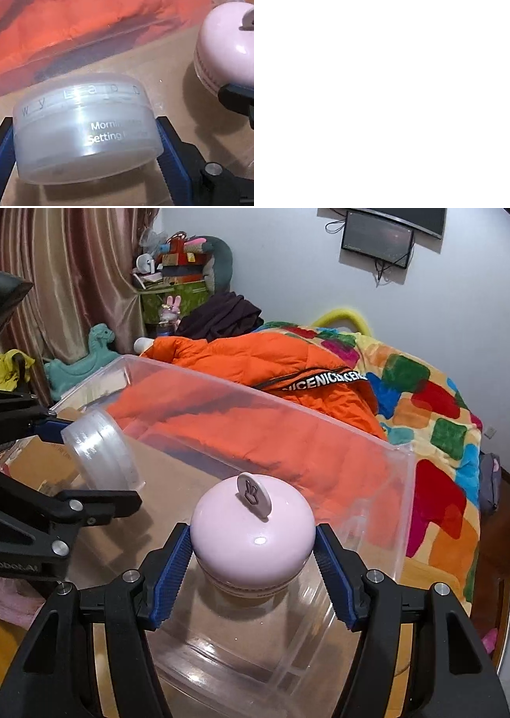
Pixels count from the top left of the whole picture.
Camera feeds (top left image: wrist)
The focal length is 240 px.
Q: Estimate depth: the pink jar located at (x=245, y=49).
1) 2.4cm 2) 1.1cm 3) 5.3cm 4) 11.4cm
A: 4
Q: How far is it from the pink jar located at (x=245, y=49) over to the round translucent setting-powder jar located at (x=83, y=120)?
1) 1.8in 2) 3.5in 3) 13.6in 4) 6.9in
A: 2
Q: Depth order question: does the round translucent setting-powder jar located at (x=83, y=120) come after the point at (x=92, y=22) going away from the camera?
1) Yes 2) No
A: 2
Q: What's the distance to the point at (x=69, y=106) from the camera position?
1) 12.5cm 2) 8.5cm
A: 2
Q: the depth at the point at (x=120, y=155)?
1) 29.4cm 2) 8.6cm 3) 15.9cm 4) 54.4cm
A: 2
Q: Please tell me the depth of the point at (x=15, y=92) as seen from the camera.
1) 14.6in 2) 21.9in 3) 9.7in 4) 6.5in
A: 4
